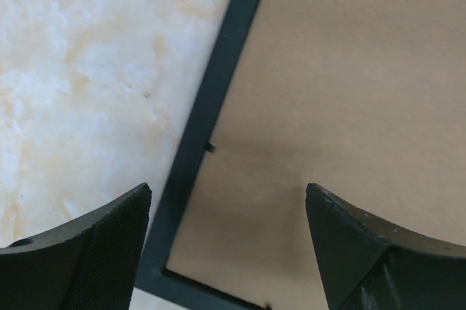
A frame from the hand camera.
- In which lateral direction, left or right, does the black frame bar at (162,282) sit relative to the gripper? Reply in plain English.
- The lateral correction needed for the black frame bar at (162,282) is to the left.
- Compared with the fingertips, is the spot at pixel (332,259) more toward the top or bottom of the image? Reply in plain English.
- The spot at pixel (332,259) is closer to the bottom edge than the fingertips.
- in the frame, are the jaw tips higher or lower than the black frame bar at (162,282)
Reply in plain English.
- In the frame, the jaw tips appear higher than the black frame bar at (162,282).
